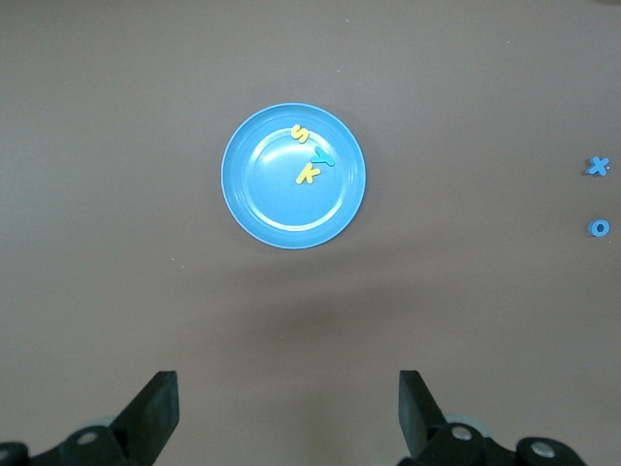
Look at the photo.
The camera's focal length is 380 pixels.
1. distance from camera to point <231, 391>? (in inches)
It's about 23.2 inches away.
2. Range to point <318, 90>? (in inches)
Looks like 20.3 inches.
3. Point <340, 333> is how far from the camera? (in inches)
That's 22.5 inches.
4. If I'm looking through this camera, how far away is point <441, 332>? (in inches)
It's about 22.4 inches away.
